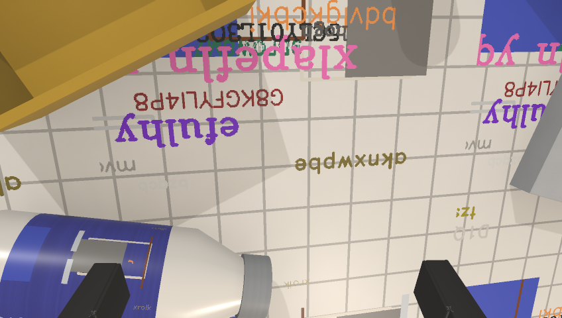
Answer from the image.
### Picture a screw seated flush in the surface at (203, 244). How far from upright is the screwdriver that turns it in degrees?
81

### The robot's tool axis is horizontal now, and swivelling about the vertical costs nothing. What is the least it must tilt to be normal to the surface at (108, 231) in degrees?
9

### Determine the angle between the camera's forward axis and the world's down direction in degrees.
19

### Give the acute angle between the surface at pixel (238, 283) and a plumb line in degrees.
45

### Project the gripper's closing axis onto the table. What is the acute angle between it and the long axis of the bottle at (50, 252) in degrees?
11

